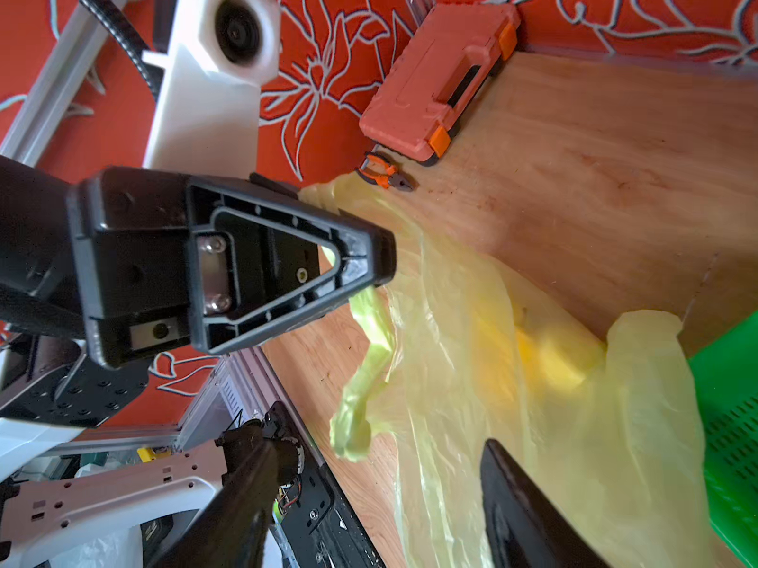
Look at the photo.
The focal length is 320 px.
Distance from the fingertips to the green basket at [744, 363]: 355 mm.
